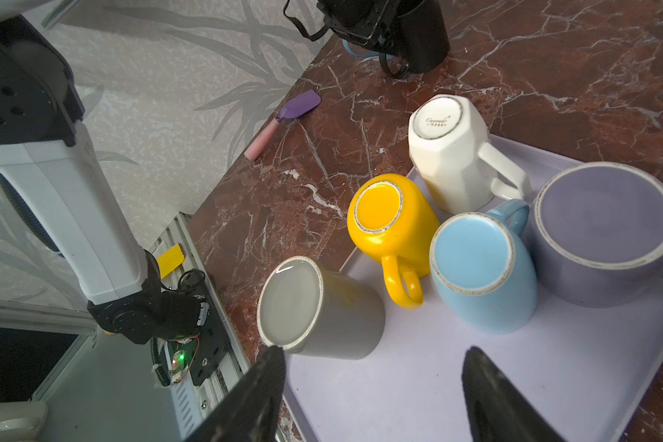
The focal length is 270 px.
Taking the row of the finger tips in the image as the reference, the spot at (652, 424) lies below it.
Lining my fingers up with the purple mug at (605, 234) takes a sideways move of 6 inches right.
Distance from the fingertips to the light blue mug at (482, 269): 5 inches.
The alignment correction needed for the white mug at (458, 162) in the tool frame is 3 inches right and 0 inches up.
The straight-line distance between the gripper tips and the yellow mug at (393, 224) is 6 inches.
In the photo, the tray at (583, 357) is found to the right of the gripper.
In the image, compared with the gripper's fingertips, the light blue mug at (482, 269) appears higher.
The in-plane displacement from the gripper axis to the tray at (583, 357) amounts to 7 inches right and 4 inches down.
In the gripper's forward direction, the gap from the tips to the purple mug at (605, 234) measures 3 inches.
